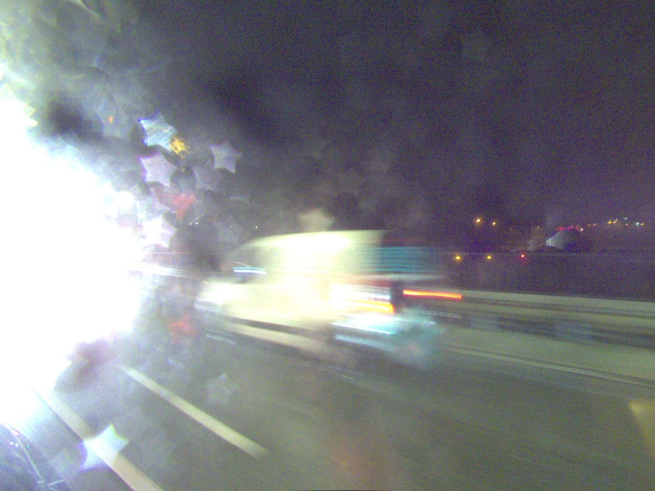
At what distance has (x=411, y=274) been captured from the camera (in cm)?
398

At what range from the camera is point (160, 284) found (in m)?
17.8

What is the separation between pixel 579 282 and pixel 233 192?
73.8m

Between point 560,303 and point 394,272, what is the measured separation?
286 centimetres

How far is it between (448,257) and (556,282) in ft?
17.1

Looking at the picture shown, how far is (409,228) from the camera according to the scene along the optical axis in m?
4.15

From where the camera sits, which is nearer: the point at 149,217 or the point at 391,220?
the point at 391,220

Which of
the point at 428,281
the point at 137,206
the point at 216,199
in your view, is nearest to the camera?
the point at 428,281

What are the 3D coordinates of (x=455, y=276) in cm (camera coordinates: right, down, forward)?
(139, 33, 437)

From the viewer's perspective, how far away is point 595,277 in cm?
761

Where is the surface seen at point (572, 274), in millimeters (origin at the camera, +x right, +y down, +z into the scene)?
(4897, 572, 7948)

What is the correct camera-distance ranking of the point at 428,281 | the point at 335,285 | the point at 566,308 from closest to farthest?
the point at 428,281 → the point at 335,285 → the point at 566,308

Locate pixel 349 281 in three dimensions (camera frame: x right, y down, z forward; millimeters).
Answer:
(245, 383, 4465)

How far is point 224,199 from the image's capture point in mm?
71050

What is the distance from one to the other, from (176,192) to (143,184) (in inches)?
585

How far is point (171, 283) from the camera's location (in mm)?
17837

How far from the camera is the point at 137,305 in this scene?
11748 millimetres

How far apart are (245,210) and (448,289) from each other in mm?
72683

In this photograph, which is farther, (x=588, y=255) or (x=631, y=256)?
(x=588, y=255)

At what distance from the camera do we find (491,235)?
2741cm

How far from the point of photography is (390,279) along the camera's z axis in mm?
4080

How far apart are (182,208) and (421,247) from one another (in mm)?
62171
